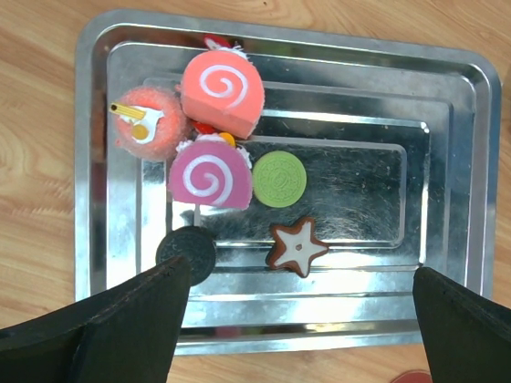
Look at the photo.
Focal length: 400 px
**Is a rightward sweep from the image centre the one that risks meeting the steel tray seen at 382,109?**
yes

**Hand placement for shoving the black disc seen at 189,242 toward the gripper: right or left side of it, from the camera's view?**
left

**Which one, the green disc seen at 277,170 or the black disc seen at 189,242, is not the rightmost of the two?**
the black disc

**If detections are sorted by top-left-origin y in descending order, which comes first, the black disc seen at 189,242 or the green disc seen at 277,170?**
the black disc

